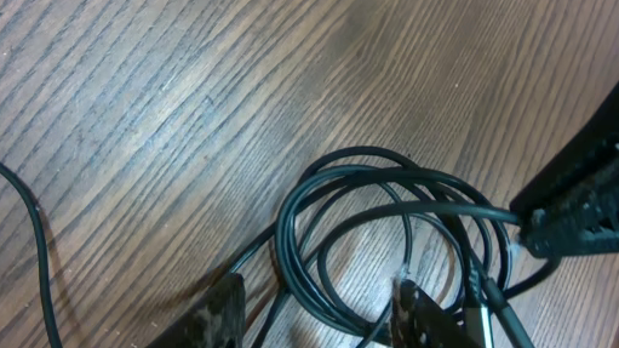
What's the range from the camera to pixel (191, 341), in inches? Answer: 2.5in
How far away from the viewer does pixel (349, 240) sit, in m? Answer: 0.235m
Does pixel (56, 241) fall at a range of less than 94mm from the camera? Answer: no
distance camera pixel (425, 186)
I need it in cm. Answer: 23.0cm
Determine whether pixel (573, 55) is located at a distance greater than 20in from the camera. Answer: no
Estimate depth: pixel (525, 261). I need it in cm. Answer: 27.2cm
